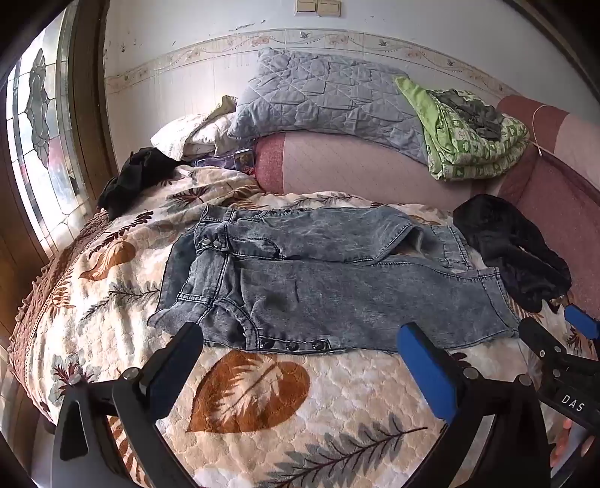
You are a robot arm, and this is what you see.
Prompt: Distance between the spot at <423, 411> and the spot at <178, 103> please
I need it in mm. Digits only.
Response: 1232

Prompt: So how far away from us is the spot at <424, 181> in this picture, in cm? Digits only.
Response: 59.7

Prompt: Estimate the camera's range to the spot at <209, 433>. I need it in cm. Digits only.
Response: 17.9

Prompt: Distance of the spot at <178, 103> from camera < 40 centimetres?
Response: no

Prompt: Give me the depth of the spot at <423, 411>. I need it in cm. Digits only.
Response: 19.9

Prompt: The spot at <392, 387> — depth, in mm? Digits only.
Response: 231

